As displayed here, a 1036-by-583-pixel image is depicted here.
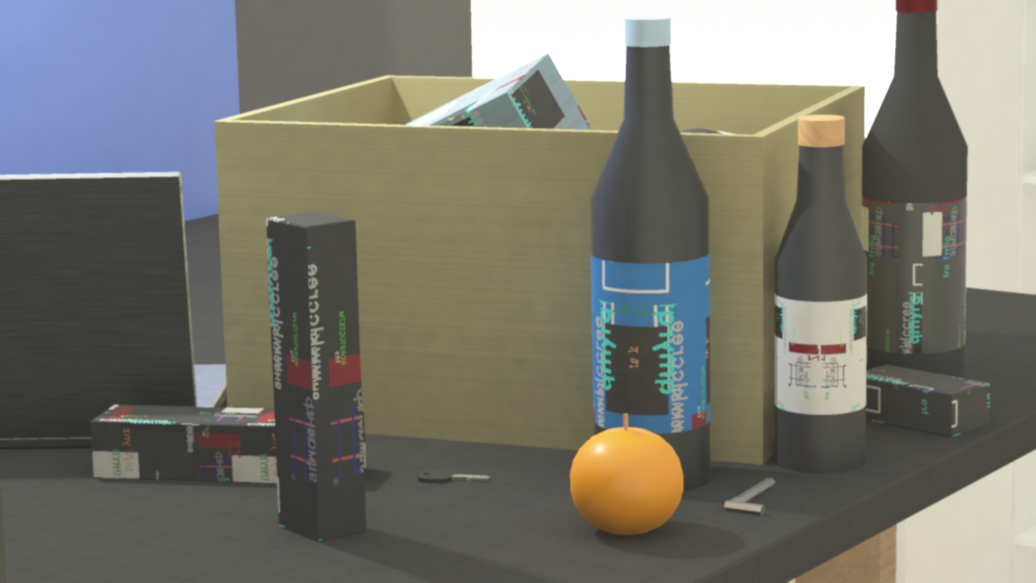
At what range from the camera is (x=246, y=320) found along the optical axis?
1.72 m

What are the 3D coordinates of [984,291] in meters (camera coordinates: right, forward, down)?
(0.419, 2.149, 0.000)

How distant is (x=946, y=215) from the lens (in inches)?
67.55

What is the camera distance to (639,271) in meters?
1.50

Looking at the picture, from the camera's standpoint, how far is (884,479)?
1.55 meters

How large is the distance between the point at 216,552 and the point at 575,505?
0.23 meters

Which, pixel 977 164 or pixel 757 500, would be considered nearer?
pixel 757 500

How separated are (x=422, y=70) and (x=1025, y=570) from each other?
3.734 feet

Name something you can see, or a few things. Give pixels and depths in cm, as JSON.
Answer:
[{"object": "key", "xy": [447, 477], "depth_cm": 157.0}]

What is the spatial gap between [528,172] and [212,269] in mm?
782

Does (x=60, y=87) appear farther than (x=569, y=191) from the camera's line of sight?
Yes

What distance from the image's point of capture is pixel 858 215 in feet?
6.00

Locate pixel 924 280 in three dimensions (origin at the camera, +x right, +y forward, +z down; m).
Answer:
(0.292, 1.721, -0.008)

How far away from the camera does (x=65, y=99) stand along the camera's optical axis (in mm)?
2460

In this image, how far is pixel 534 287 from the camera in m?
1.63

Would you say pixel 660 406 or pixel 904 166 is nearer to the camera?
pixel 660 406

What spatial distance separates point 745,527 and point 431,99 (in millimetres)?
613

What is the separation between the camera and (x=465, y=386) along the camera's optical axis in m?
1.66
